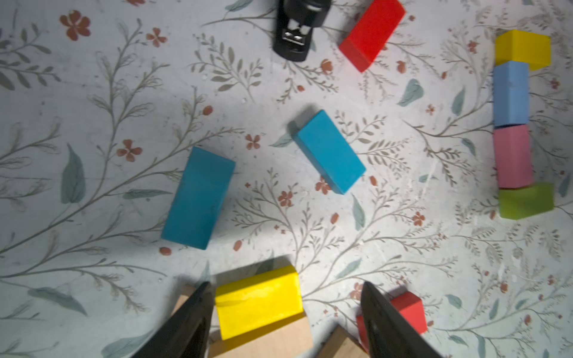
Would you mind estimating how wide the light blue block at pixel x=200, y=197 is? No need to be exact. 29mm.
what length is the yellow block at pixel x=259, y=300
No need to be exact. 59mm.
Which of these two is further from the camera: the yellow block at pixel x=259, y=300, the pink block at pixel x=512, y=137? The pink block.
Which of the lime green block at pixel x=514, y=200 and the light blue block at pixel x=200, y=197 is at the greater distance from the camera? The lime green block.
